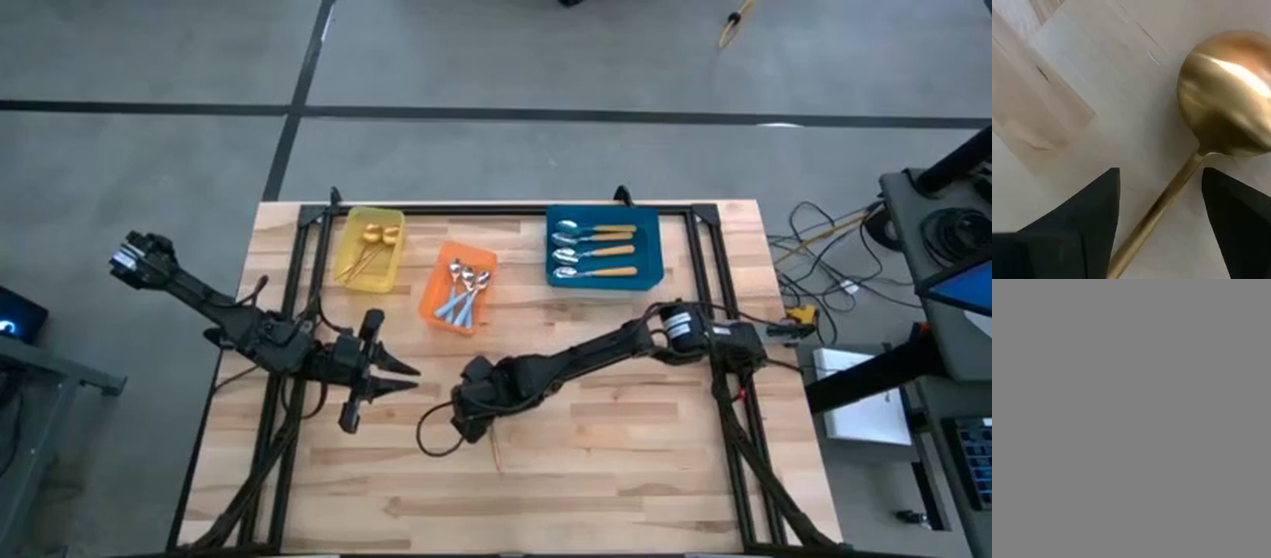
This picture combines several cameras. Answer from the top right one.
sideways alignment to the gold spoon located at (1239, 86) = 2.2 centimetres to the right
